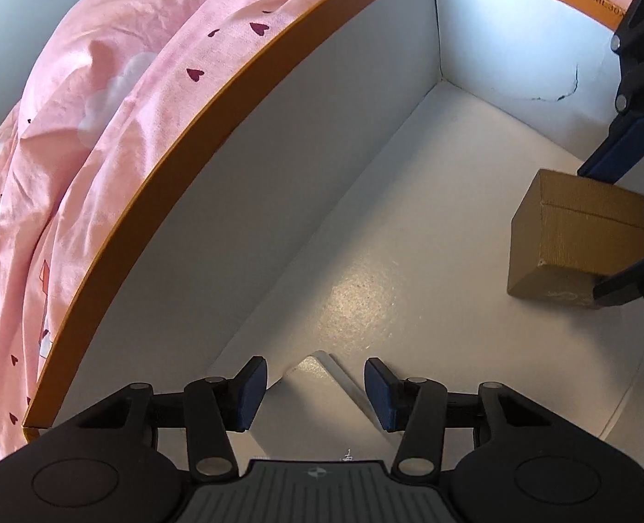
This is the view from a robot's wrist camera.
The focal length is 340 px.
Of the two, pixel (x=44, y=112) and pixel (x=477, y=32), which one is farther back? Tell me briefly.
Depth comparison of pixel (x=44, y=112) and pixel (x=477, y=32): the farther is pixel (x=44, y=112).
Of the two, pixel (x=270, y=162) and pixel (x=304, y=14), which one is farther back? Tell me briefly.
Depth comparison of pixel (x=270, y=162) and pixel (x=304, y=14): the farther is pixel (x=270, y=162).
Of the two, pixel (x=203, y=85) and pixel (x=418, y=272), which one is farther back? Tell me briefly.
Depth comparison of pixel (x=203, y=85) and pixel (x=418, y=272): the farther is pixel (x=203, y=85).
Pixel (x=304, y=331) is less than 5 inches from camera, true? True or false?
False.
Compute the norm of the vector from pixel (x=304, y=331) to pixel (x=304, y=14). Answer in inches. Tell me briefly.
The Euclidean distance from pixel (x=304, y=331) to pixel (x=304, y=14) measures 6.2 inches.
